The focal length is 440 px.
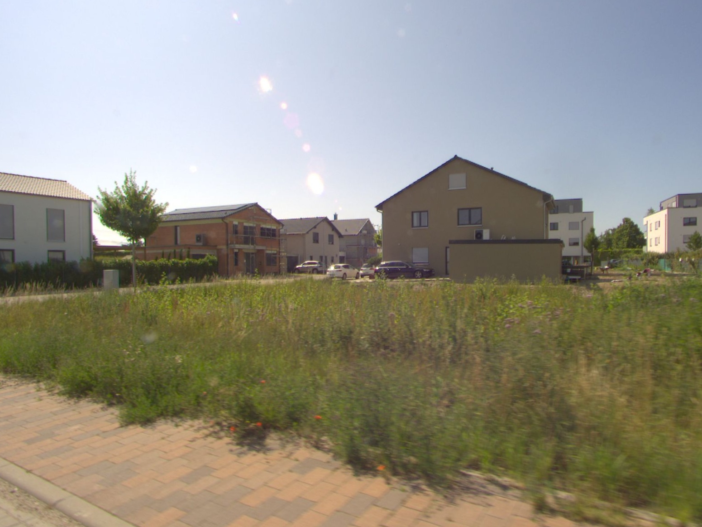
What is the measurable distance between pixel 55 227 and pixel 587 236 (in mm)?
70795

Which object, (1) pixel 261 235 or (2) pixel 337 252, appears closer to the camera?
(1) pixel 261 235

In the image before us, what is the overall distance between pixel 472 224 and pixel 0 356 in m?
31.4

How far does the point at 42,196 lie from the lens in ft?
100

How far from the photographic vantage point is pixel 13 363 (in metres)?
6.89

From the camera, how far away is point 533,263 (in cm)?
2689

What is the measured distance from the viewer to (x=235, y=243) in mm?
47133

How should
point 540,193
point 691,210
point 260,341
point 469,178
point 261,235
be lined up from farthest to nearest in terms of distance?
point 691,210 → point 261,235 → point 469,178 → point 540,193 → point 260,341

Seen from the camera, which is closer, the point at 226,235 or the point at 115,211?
the point at 115,211

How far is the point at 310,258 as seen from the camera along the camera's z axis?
60.7 metres

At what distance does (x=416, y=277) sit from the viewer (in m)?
33.6

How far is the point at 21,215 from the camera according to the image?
29384mm

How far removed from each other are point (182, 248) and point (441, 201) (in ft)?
79.0

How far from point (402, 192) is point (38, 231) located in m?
26.0

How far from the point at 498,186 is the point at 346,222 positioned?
48.2 m

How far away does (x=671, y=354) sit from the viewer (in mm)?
4543

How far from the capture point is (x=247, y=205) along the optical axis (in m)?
49.8

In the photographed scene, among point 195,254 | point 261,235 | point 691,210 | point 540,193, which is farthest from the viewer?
point 691,210

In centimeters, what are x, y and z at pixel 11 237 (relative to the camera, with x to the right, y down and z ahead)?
(-2138, -155, 2926)

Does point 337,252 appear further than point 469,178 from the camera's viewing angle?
Yes

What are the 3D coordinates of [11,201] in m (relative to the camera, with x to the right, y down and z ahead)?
(-21.34, -3.74, 29.24)

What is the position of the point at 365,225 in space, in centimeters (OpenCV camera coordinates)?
(270, -637, 7837)

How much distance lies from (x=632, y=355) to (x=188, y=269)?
3665 cm
